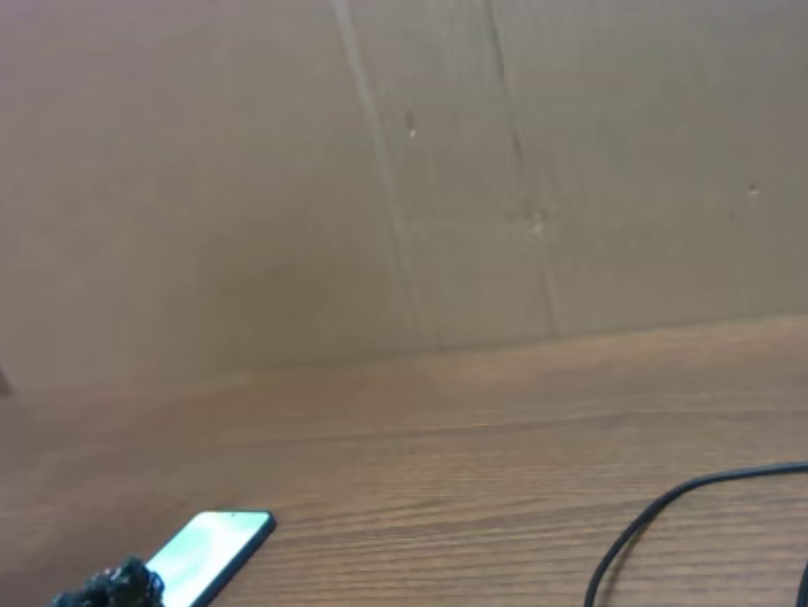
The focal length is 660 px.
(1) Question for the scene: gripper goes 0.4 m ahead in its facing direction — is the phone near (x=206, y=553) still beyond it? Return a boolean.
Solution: False
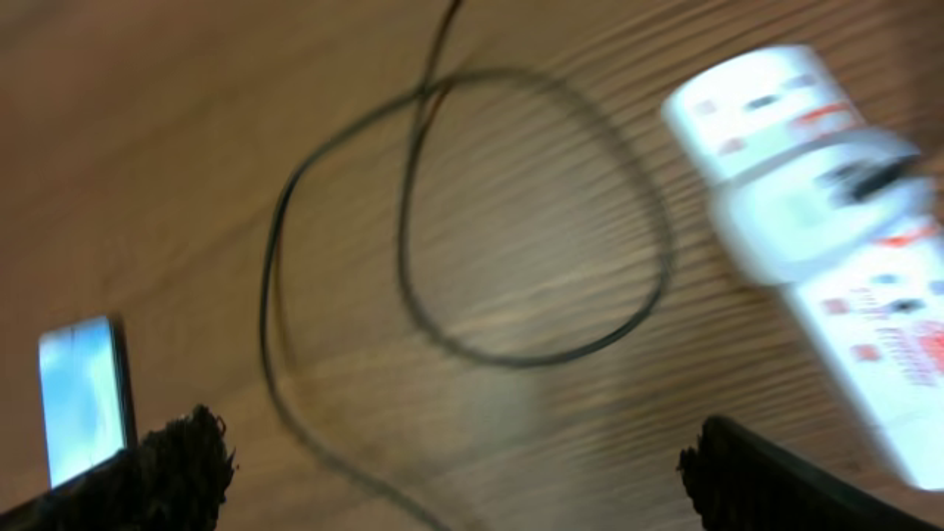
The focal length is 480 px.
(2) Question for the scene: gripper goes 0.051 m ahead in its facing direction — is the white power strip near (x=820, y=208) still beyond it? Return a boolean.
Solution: True
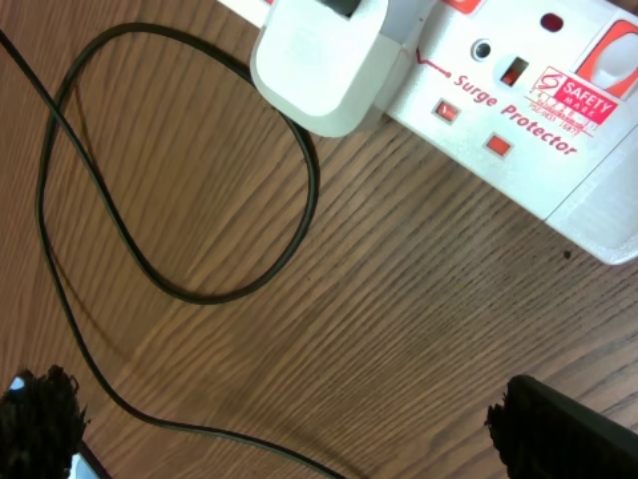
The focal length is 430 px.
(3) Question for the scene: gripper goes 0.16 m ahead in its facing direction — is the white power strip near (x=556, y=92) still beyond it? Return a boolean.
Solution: False
